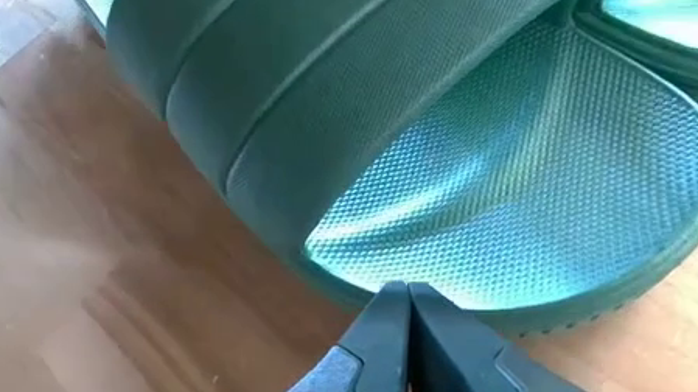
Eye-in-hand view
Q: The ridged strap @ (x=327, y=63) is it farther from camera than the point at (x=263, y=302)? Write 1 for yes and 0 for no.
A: 0
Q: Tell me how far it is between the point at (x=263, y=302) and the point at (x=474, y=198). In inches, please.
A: They're about 2.6 in apart.
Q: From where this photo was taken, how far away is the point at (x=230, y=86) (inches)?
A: It's about 4.5 in away.
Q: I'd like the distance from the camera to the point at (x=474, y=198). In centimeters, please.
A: I'd say 11.9 cm.
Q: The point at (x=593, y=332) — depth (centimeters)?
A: That's 12.0 cm.
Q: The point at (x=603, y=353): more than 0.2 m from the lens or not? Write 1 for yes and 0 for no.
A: 0
